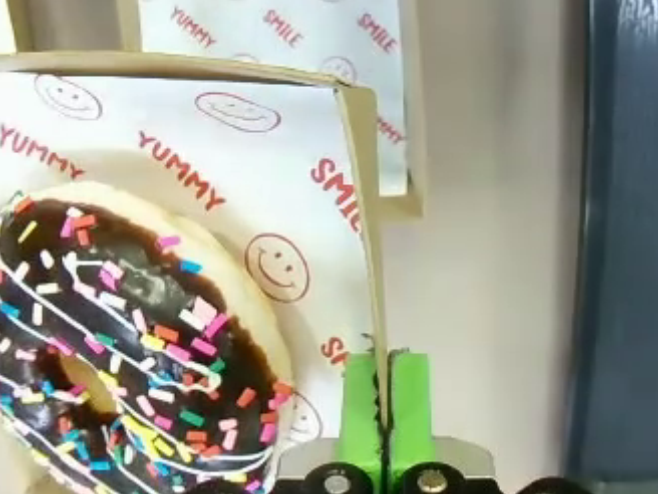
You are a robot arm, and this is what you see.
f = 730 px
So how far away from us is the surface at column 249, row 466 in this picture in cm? About 16.2 cm
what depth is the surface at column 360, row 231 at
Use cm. About 14.1 cm
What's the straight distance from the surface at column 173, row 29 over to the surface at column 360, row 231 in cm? About 23.9 cm
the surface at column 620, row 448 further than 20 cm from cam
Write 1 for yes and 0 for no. 1
